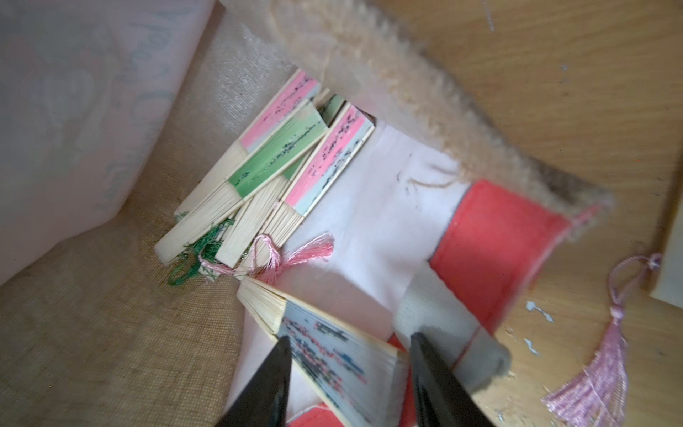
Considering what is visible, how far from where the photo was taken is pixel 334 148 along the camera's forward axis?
0.200 m

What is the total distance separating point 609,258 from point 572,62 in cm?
14.0

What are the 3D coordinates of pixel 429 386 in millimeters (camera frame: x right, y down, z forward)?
(27, 50, 74)

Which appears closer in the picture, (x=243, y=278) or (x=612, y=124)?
(x=612, y=124)

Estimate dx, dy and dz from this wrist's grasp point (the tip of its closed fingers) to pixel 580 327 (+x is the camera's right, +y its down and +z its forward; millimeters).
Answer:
(152, 19, 58)

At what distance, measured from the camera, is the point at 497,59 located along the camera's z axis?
21.2 centimetres

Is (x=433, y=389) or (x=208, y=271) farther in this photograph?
(x=208, y=271)

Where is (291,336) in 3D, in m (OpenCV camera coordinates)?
(-0.032, 0.071, 0.147)

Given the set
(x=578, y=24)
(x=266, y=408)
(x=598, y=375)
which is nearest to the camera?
(x=266, y=408)

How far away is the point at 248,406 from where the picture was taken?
6.3cm

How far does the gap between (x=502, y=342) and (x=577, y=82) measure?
0.189m

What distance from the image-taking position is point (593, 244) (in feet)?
0.518

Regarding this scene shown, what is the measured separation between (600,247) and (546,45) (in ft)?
0.506

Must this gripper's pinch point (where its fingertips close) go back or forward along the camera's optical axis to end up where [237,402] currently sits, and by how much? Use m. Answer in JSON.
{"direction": "back", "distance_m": 0.031}

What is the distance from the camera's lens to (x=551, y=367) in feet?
0.511

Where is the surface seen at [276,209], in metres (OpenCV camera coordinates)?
(-0.063, -0.003, 0.228)

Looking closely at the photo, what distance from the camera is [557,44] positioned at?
0.192 metres

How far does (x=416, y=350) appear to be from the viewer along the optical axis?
3.39 inches

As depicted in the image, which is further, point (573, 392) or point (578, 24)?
point (578, 24)

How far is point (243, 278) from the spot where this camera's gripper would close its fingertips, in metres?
0.185

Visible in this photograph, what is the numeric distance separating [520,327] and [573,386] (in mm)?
38

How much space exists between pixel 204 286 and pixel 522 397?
28.6cm

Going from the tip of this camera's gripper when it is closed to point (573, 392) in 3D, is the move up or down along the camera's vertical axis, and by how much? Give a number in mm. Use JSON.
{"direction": "down", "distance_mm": 55}

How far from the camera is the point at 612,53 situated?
0.570 feet

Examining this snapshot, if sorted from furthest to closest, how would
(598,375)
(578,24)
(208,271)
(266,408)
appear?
(208,271) > (578,24) > (598,375) > (266,408)

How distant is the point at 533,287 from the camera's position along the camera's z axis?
0.553 feet

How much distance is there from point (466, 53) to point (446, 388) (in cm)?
26.2
